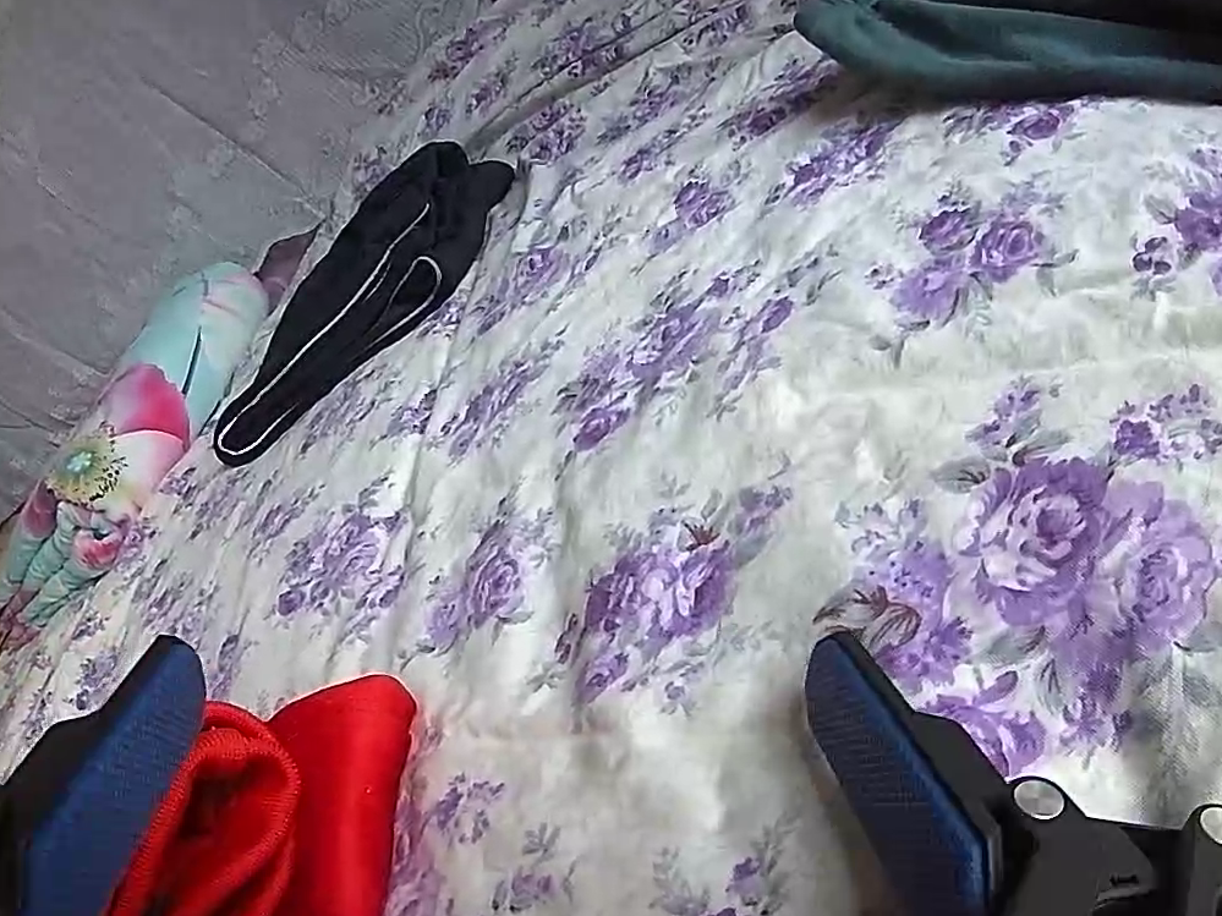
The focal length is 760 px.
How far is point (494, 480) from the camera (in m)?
0.262
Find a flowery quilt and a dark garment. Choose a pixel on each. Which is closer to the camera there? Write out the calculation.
Flowery quilt: pixel (1103, 406), depth ≈ 10.2 cm
Dark garment: pixel (411, 240), depth ≈ 48.9 cm
Comparison: 10.2 < 48.9
Closer to the camera: flowery quilt
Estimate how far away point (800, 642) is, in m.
0.124
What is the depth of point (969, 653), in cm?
9.7
